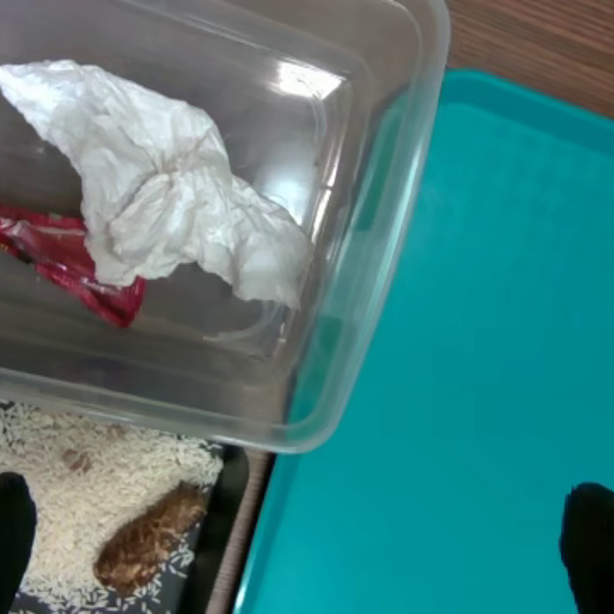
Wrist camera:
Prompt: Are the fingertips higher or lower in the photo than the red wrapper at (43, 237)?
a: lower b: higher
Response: a

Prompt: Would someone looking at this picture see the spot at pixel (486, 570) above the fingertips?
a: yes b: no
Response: b

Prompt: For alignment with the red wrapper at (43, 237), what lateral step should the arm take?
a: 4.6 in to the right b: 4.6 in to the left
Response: b

